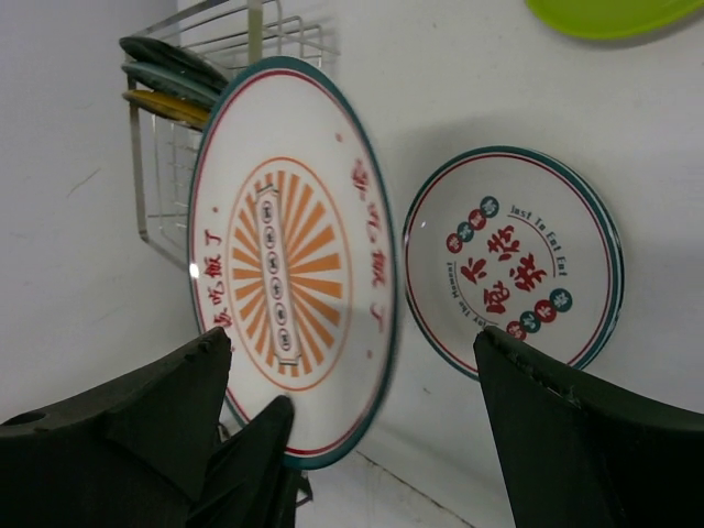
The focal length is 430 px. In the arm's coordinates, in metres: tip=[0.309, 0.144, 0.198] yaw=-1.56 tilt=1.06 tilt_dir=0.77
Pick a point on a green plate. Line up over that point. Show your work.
Green plate: at (585, 19)
Going straight down, the gripper lands at: (360, 332)
Offset right in the image ≈ -0.011 m (as if seen from straight overhead; perspective puts the point's pixel right of the landing spot)
Offset up in the image ≈ 0.149 m
Image right, in the arm's axes = (cos(yaw), sin(yaw)) = (cos(-1.56), sin(-1.56)) = (0.011, -1.000)
Image up, in the arm's axes = (-sin(yaw), cos(yaw)) = (1.000, 0.011)
Move = offset right × image right + offset up × image up = -0.011 × (0.011, -1.000) + 0.149 × (1.000, 0.011) = (0.149, 0.013) m
New position = tip + move = (0.309, 0.144) + (0.149, 0.013) = (0.458, 0.157) m
Distance to move = √(0.149² + 0.013²) = 0.150 m
Lined up before the move (within 0.02 m)? 0.150 ≥ 0.02, so no
